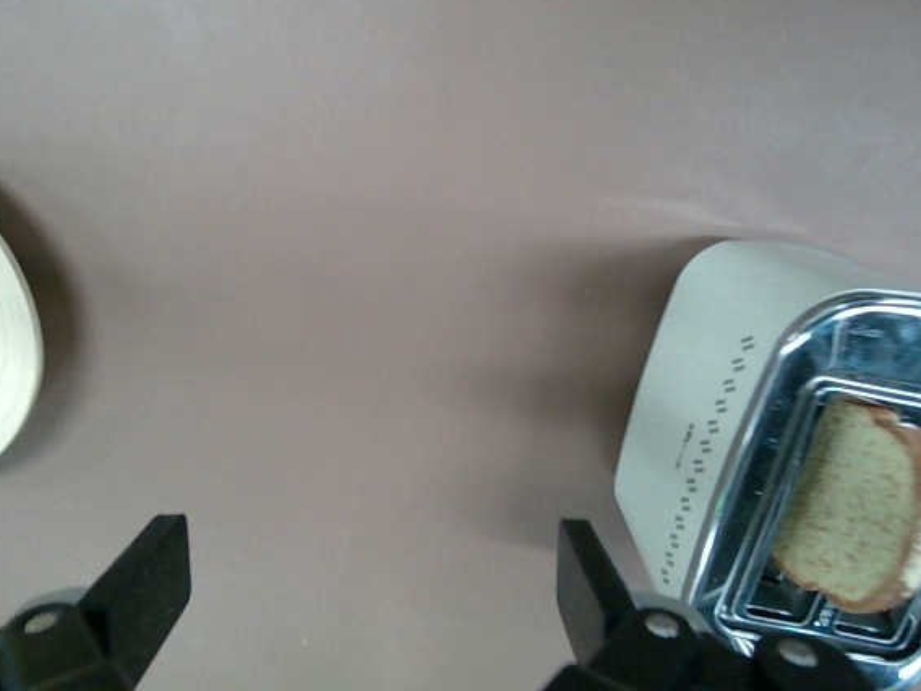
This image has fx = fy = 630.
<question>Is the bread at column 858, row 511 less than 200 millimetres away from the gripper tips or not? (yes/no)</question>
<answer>no</answer>
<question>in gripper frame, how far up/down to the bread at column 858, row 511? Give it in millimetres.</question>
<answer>The TCP, moving up or down in the gripper's frame to center on the bread at column 858, row 511, needs to go 61 millimetres down.</answer>
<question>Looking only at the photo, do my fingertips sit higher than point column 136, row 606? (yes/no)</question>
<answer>Yes.</answer>
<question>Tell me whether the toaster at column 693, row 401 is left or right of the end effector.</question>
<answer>Hmm, right.</answer>
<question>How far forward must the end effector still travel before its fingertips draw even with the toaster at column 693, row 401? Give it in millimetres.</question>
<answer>Approx. 228 millimetres.</answer>
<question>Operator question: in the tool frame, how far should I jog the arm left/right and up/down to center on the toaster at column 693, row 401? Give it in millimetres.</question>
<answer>Move the gripper 185 millimetres right and 28 millimetres down.</answer>
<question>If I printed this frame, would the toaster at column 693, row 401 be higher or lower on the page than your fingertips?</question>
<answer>The toaster at column 693, row 401 is higher in the frame.</answer>
